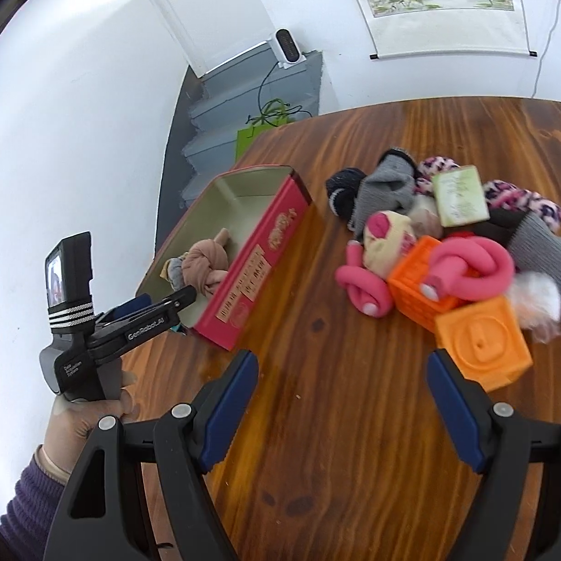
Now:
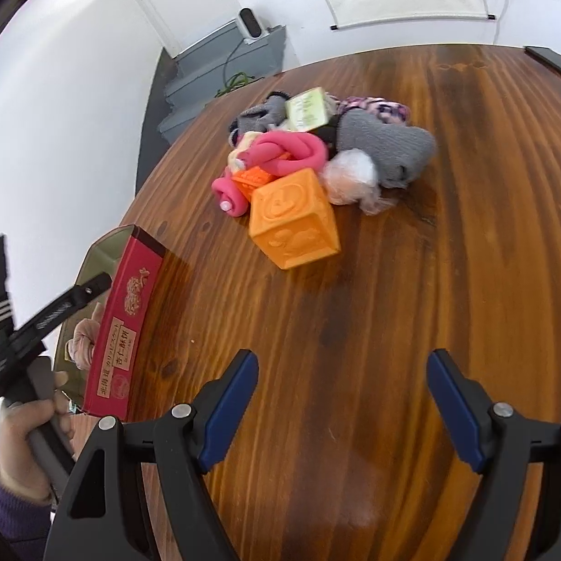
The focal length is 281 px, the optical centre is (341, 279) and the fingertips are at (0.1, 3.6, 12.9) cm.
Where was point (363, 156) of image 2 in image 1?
[554, 286]
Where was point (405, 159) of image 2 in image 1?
out of view
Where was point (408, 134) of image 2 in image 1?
out of view
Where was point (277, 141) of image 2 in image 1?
[463, 255]
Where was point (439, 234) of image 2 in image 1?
out of view
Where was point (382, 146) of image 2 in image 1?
out of view
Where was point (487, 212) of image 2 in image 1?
out of view
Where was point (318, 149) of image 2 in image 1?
[506, 267]
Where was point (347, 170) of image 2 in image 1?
[537, 300]
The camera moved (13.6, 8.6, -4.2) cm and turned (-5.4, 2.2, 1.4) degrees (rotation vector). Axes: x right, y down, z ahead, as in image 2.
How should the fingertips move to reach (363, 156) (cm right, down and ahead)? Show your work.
In image 1: (554, 286)
Lens distortion: too large to triangulate
Depth by eye ≈ 21.1 cm
Right of the camera ≈ 1.8 cm
Down from the camera ≈ -9.9 cm
From the fingertips = (right, down, depth) − fingertips = (1.8, -9.9, 21.1) − (0.1, 3.6, 12.9) = (1.7, -13.5, 8.2) cm
Between the fingers? no
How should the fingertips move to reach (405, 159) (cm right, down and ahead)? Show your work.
In image 1: out of view, so can't triangulate
Depth by eye ≈ 20.2 cm
Right of the camera ≈ 5.0 cm
Down from the camera ≈ -9.4 cm
From the fingertips = (right, down, depth) − fingertips = (5.0, -9.4, 20.2) − (0.1, 3.6, 12.9) = (4.9, -13.0, 7.3) cm
Between the fingers? no
